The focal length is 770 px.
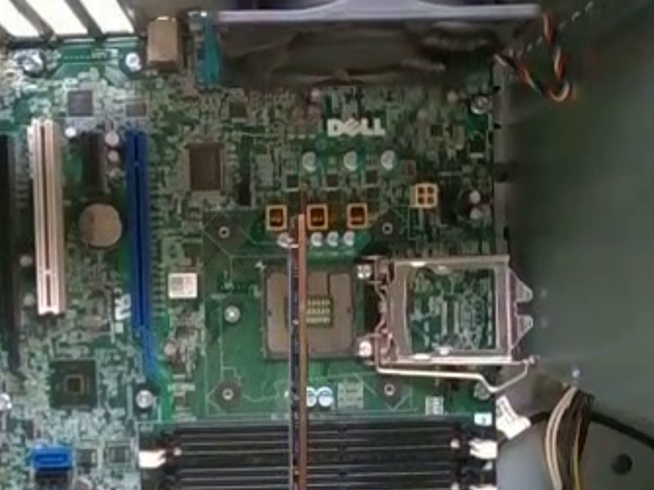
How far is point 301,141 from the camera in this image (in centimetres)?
35.7

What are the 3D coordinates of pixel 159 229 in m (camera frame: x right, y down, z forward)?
(-0.077, -0.007, 0.350)

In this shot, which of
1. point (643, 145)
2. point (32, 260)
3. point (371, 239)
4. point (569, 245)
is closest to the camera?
point (643, 145)

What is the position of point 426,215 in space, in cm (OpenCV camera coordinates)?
(4.5, -1.3, 36.2)

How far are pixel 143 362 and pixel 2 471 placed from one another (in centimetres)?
8.4

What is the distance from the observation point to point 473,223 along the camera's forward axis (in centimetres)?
36.4

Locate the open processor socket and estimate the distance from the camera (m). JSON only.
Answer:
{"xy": [449, 309], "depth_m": 0.363}

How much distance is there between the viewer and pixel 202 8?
315mm

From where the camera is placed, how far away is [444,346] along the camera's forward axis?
34.9 centimetres

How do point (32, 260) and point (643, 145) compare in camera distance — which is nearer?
point (643, 145)

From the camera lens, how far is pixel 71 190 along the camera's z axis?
343 millimetres

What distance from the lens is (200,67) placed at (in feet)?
1.15

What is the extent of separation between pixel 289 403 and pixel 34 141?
165 mm

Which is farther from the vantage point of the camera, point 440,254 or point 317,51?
point 440,254

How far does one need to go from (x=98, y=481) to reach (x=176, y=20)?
211 millimetres

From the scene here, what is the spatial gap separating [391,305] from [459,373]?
43 millimetres

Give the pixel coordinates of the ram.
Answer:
(297, 397)

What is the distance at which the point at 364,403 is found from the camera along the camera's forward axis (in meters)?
0.36

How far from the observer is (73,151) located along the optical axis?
34.4 centimetres
